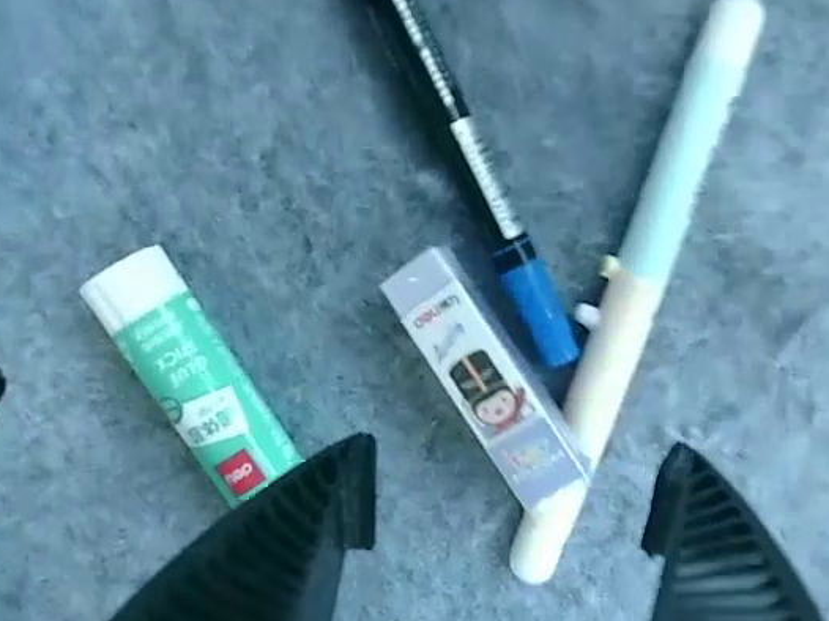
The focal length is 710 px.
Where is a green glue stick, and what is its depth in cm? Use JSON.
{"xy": [186, 371], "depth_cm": 15.7}
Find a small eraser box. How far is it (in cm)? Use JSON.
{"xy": [486, 379], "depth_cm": 15.9}
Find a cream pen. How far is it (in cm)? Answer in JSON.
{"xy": [651, 260], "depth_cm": 16.2}
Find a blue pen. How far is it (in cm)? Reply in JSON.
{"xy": [454, 134], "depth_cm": 15.9}
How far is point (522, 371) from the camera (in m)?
0.162
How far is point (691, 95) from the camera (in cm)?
16.0
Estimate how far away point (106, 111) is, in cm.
16.3
